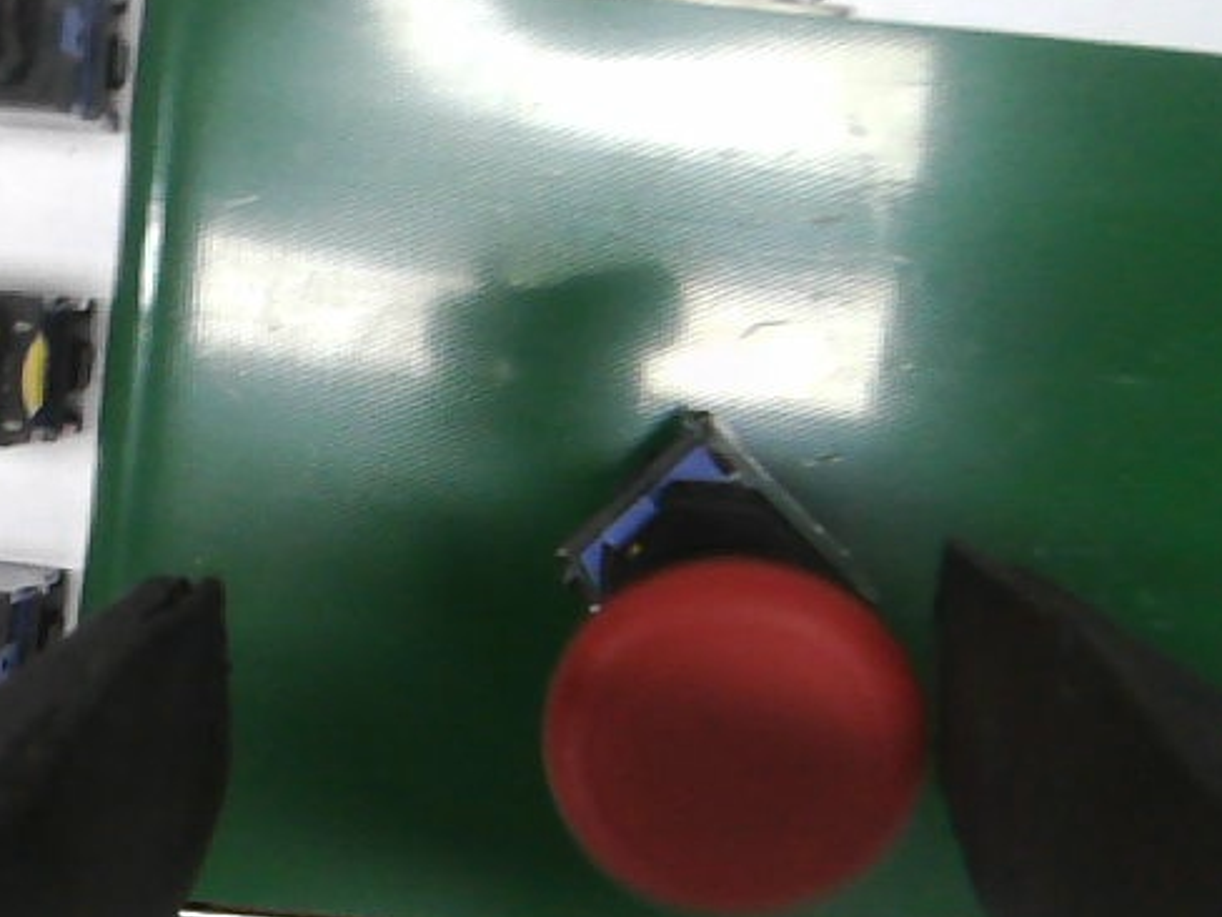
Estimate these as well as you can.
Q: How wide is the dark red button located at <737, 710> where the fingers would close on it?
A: 37 mm or so.
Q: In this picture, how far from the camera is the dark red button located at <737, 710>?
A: Somewhere near 120 mm.
